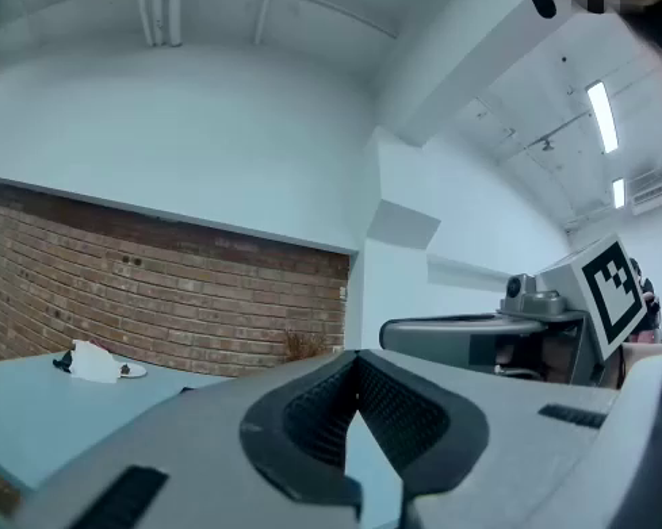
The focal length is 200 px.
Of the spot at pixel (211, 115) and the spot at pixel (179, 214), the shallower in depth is the spot at pixel (179, 214).
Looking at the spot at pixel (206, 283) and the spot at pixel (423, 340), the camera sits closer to the spot at pixel (423, 340).
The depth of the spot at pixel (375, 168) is 1016 mm.
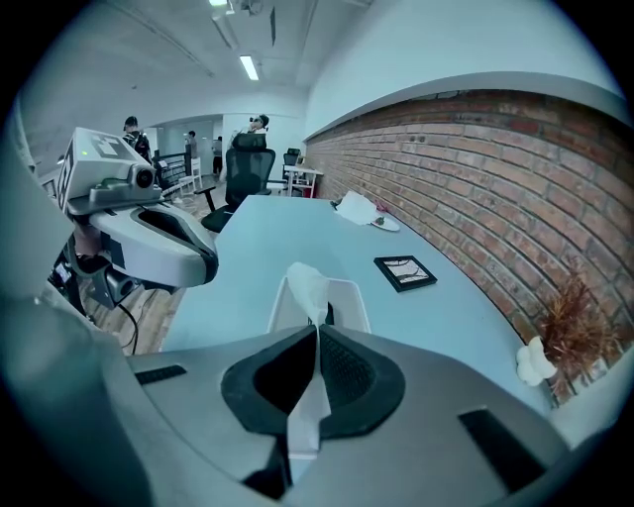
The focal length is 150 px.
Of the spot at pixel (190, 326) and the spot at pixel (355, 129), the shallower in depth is the spot at pixel (190, 326).
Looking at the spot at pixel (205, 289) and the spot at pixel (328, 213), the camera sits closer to the spot at pixel (205, 289).
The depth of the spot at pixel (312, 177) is 2330 mm.
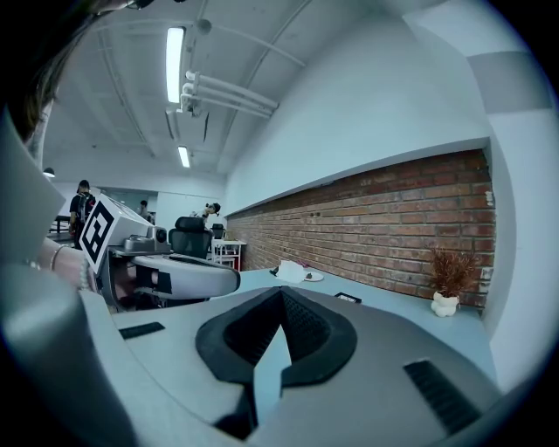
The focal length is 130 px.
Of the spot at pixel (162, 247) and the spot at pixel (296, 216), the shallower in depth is the spot at pixel (162, 247).
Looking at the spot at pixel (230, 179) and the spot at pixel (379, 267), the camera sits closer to the spot at pixel (379, 267).
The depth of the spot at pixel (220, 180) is 4633 mm.
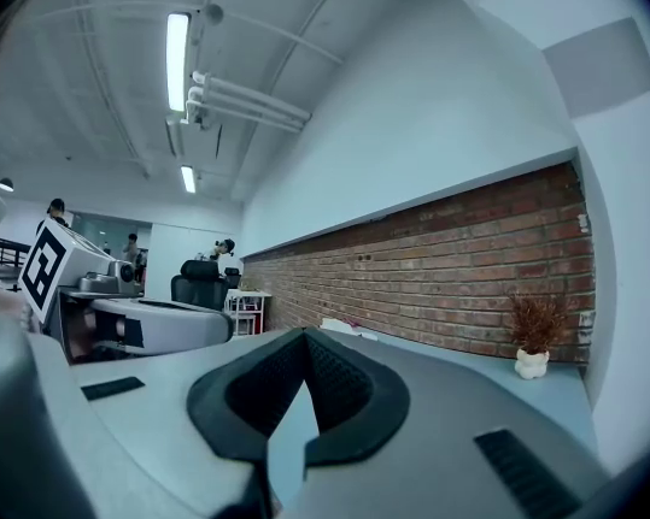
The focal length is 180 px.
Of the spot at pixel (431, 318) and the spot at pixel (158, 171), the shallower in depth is the spot at pixel (431, 318).
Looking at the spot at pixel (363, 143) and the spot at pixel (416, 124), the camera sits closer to the spot at pixel (416, 124).
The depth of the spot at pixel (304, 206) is 1667 mm.
